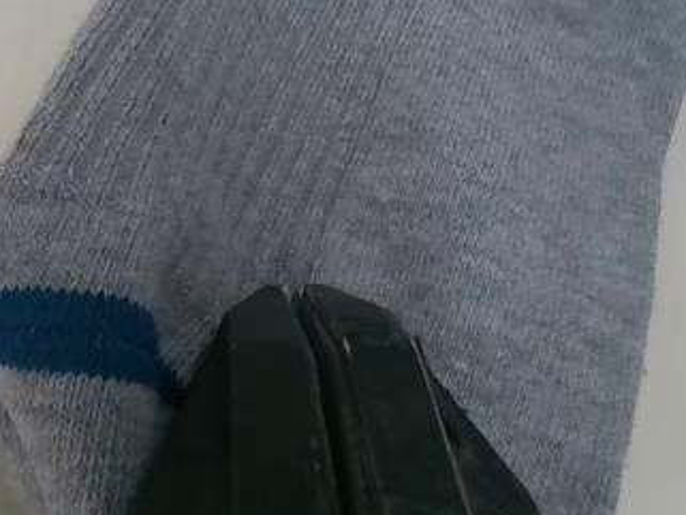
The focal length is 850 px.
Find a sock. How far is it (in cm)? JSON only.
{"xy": [385, 67], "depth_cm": 10.4}
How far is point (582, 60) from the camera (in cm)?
11.1
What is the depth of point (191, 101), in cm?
9.7
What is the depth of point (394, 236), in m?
0.10
